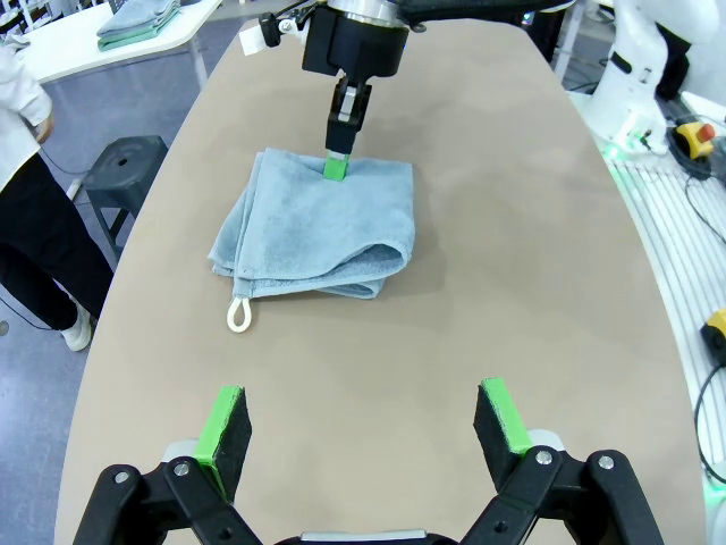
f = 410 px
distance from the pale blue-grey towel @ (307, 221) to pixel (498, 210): 207 millimeters
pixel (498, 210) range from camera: 433 millimeters
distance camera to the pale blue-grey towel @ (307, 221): 409 millimeters
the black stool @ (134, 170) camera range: 1153 millimeters
